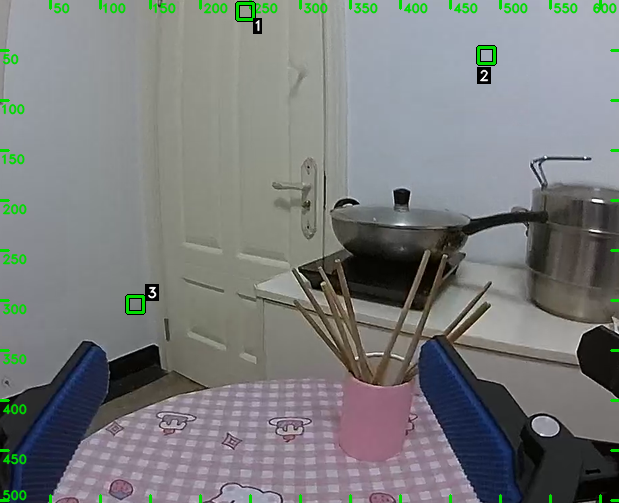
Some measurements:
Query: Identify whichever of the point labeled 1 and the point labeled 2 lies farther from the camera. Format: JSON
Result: {"answer": "point labeled 1"}
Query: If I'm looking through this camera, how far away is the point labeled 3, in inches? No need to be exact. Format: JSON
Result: {"answer_in": 71}
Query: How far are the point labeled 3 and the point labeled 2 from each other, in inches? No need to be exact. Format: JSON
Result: {"answer_in": 68}
